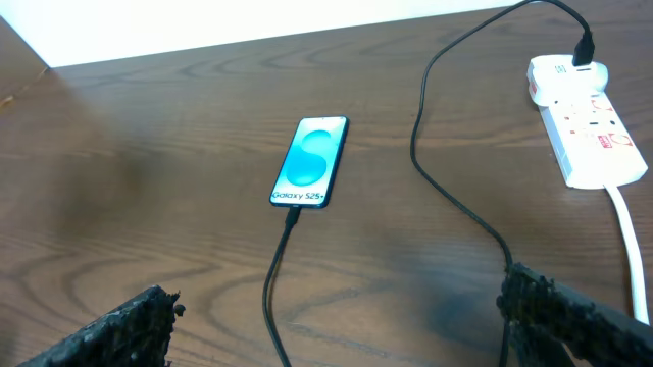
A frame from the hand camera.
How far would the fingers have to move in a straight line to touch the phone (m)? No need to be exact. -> 0.34 metres
